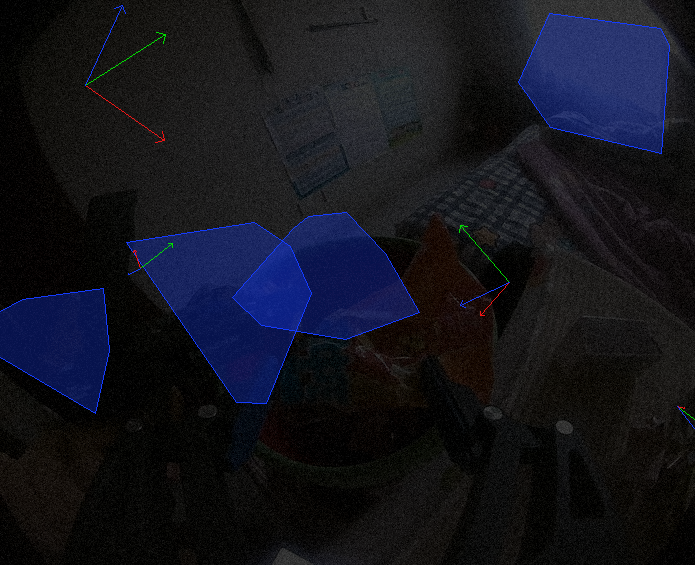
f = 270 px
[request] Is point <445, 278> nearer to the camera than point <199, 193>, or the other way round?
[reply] point <445, 278>
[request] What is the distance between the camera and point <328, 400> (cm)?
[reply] 10.4 cm
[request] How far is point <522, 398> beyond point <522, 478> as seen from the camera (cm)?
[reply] 4.0 cm
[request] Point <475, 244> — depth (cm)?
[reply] 71.3 cm
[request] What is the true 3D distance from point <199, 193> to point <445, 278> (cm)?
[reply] 122.5 cm
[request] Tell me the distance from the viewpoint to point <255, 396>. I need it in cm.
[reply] 8.3 cm
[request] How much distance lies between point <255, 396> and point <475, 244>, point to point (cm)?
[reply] 76.8 cm
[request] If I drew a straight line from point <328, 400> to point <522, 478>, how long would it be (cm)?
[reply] 16.9 cm
